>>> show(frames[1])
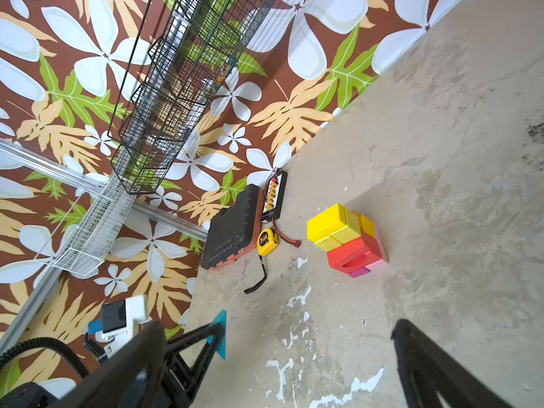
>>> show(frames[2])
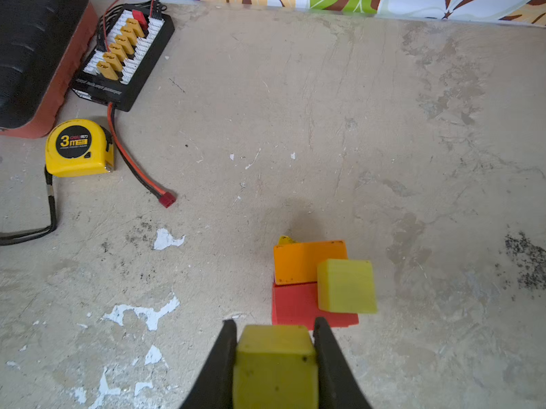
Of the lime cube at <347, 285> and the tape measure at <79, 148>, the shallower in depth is the lime cube.
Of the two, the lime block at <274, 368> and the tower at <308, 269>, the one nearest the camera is the lime block.
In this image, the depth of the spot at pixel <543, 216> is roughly 26.6 centimetres.
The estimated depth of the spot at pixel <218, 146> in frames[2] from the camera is 26.9 centimetres.
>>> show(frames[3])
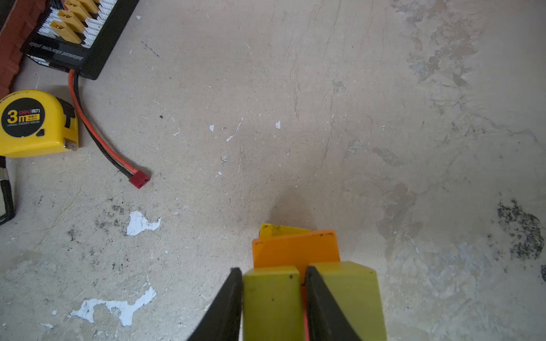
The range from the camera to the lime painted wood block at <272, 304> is 8.5 centimetres.
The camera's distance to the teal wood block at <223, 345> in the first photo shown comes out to 31.6 centimetres.
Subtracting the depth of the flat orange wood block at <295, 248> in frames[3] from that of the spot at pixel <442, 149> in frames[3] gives 8.8 centimetres.
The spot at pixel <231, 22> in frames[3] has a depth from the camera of 23.9 centimetres.
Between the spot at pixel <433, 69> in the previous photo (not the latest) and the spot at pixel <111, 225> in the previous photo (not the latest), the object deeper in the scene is the spot at pixel <433, 69> in the previous photo (not the latest).
